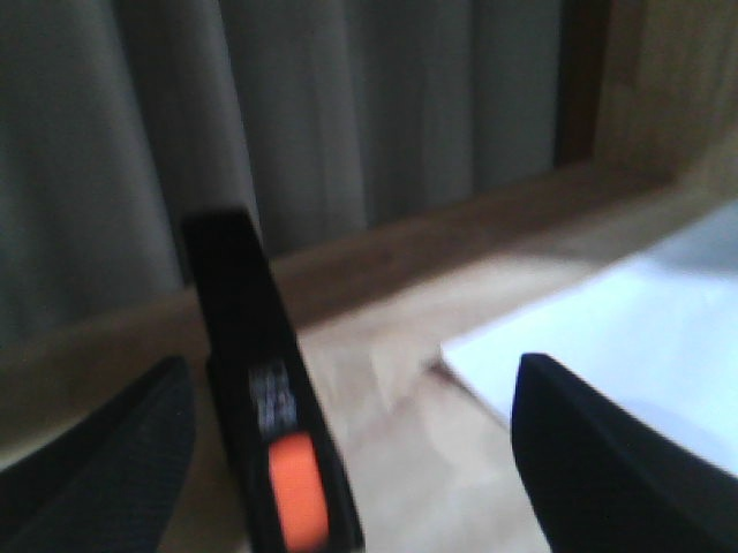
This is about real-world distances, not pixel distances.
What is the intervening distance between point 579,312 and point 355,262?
15.7 centimetres

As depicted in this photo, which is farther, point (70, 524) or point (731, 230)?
point (731, 230)

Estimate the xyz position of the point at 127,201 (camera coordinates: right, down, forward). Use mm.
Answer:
(-171, -39, 432)

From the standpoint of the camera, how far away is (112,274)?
43.8 cm

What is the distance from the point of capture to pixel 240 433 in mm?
213

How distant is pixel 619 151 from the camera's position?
0.55 m

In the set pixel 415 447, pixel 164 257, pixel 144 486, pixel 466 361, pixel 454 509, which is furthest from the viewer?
pixel 164 257

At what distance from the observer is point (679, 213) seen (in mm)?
447

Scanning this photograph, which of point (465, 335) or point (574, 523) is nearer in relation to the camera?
point (574, 523)

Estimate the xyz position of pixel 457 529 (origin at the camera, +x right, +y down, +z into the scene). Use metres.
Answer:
(0.041, 0.110, 0.226)

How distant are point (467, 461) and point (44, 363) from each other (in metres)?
0.25

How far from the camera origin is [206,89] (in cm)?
39.2

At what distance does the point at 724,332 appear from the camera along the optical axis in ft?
1.04

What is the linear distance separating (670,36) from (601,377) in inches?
12.92

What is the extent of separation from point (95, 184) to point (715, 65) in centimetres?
47.9

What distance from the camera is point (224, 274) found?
0.26m

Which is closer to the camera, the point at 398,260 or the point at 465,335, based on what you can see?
the point at 465,335

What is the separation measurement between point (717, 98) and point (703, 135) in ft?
0.10

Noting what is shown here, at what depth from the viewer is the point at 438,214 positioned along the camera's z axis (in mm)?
493

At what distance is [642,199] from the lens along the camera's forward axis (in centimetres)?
47.5

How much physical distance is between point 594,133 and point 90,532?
0.59 m

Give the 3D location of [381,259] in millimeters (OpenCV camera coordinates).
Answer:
(20, 6, 420)

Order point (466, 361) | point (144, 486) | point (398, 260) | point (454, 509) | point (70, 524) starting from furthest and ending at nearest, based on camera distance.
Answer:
1. point (398, 260)
2. point (466, 361)
3. point (454, 509)
4. point (144, 486)
5. point (70, 524)
